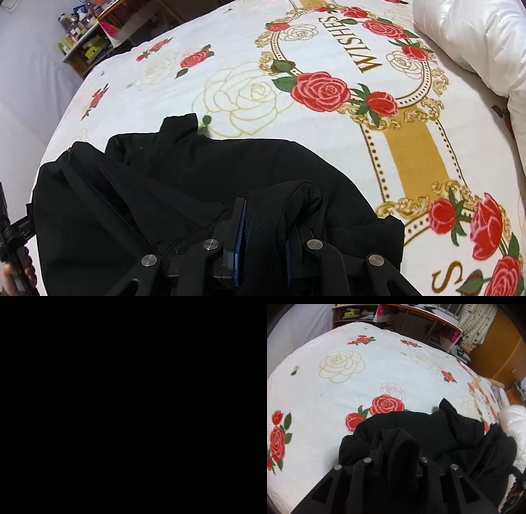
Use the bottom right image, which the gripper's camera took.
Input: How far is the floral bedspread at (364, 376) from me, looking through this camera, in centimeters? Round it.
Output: About 28 cm.
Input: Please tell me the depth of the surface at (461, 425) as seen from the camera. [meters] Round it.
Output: About 0.21 m.
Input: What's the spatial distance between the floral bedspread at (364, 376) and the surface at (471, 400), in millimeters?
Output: About 516 mm.
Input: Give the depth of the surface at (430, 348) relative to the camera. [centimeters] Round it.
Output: About 61 cm.
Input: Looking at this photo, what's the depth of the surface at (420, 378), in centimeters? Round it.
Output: About 35 cm.
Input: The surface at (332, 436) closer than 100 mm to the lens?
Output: Nope.
